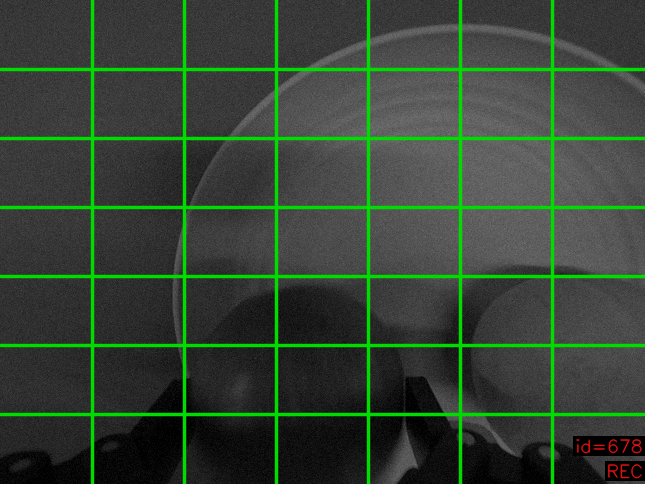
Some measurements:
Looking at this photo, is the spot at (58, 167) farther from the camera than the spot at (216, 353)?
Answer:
yes
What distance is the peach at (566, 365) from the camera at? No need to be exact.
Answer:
Approximately 12 centimeters.
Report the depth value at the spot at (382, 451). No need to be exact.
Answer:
It's 12 centimeters away.
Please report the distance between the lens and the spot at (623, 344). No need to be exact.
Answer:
12 centimeters from the camera.
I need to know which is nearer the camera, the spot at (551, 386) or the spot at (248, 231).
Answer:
Should be the spot at (551, 386).
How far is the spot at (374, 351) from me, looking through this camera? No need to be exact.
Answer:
It's about 13 centimeters away.
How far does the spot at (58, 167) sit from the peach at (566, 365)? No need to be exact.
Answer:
About 23 centimeters.
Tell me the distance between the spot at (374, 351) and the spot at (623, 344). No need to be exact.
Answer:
Somewhere around 8 centimeters.
